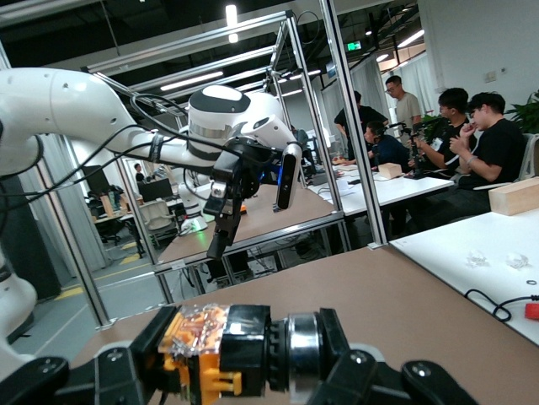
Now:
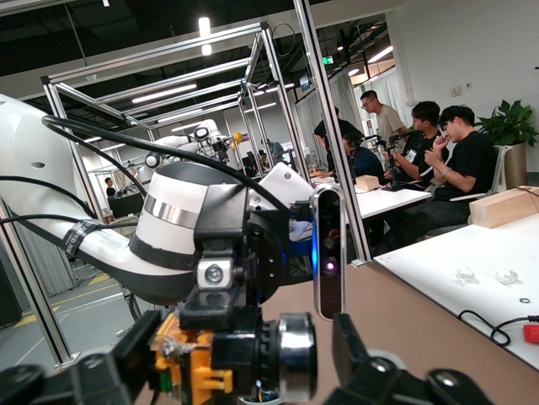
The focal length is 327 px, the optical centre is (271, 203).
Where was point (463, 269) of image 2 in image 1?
[475, 253]
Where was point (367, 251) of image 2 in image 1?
[383, 235]
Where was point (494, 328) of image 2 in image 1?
[497, 306]
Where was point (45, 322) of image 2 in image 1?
[88, 290]
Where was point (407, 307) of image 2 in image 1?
[417, 286]
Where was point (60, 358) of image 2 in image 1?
[100, 321]
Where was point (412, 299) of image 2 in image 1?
[422, 279]
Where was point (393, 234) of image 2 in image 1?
[414, 222]
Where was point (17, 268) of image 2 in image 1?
[64, 240]
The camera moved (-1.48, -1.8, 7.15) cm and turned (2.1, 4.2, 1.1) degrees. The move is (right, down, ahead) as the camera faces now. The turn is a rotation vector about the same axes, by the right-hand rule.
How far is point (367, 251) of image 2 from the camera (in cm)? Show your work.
Same point in image 1: (383, 235)
Lens distortion: small
With the camera's turn undone = (383, 235) rotated by (-2.1, -4.2, -1.1) degrees = (358, 244)
Shift in x = 358 - 367 = -9 px, too small to triangulate
Depth ≈ 124.5 cm
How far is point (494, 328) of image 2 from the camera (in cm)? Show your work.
Same point in image 1: (497, 306)
Lens distortion: small
With the camera's turn undone = (497, 306) rotated by (-2.1, -4.2, -1.1) degrees = (468, 310)
Shift in x = 468 - 494 = -26 px
Pixels from centre = 468 - 271 = 197 px
Depth = (focal length · move right - pixels from centre · move ahead) / shift = (327 · (-1.48) - 197 · 7.15) / (-26) = (-483.96 - 1408.55) / (-26) = -1892.51 / (-26) = 72.8 cm
